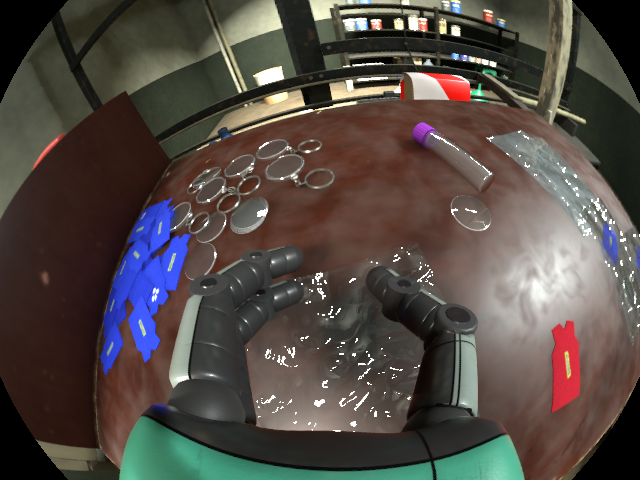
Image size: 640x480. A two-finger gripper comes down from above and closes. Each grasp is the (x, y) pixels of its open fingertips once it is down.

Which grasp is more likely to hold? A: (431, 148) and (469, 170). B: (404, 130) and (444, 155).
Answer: B

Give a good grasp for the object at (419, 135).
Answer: [[408, 133], [444, 148]]

